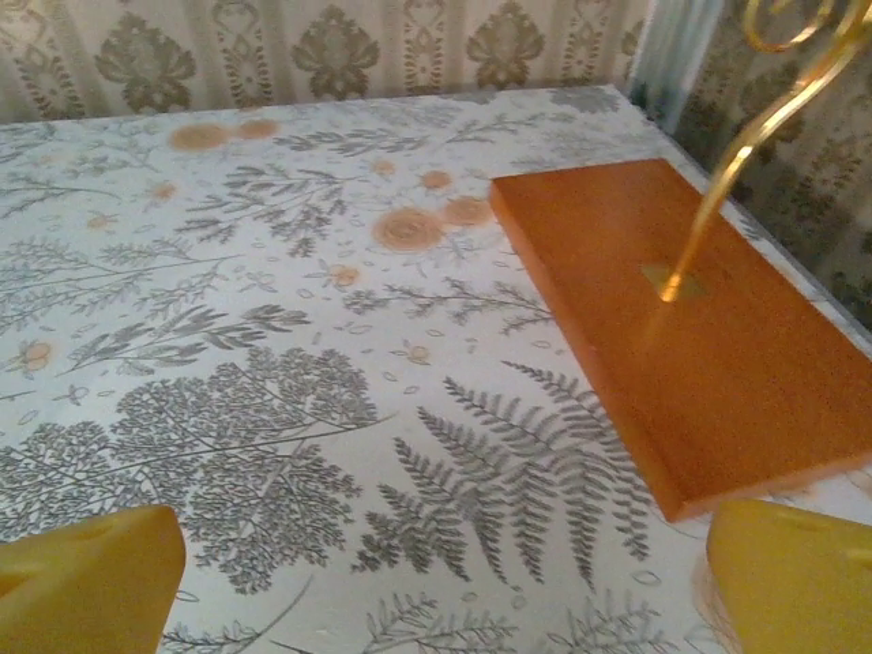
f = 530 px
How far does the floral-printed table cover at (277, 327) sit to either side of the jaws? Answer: 7.9 centimeters to the left
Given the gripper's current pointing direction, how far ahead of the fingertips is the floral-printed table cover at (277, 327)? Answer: 16.6 centimeters
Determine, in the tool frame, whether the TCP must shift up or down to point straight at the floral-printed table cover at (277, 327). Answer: down
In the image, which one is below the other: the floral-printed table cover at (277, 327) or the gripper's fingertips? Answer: the gripper's fingertips
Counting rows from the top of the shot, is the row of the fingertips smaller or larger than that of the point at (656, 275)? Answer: larger
